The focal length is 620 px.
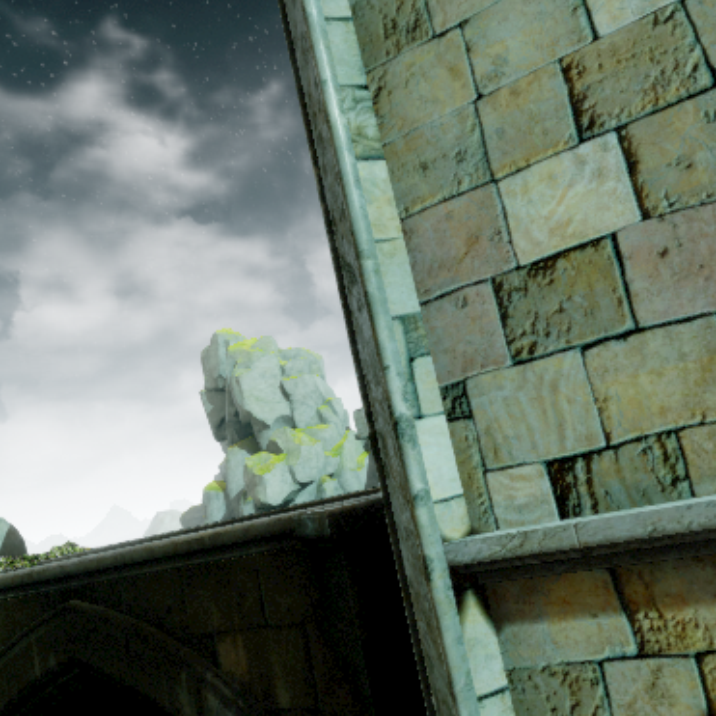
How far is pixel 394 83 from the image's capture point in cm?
339

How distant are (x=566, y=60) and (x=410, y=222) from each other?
3.57 ft

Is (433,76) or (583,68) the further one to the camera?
(433,76)

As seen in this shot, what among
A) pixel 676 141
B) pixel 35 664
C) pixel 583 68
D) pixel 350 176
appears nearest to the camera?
pixel 676 141

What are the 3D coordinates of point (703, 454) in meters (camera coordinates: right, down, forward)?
(1.46, 0.41, 2.48)

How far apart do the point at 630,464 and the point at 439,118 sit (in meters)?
1.99

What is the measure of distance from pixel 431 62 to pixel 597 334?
172cm

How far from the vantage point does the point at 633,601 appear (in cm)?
260

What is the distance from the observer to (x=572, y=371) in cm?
279

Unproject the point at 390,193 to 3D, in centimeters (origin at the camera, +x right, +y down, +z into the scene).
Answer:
(19, -89, 335)

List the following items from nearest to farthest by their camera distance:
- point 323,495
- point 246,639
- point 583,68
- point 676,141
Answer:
point 676,141, point 583,68, point 246,639, point 323,495

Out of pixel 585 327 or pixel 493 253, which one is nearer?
pixel 585 327

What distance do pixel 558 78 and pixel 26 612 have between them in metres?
9.54

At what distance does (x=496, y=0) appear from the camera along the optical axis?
10.1 ft

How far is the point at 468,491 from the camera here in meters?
3.04

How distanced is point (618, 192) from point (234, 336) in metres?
56.5

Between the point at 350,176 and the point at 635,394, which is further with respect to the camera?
the point at 350,176

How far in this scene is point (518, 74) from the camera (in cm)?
301

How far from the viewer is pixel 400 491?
321cm

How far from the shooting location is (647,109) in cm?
267

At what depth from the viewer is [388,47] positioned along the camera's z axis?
342cm

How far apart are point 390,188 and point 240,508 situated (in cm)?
4454

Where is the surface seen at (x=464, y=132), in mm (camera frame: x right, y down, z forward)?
(561, -1169, 3150)
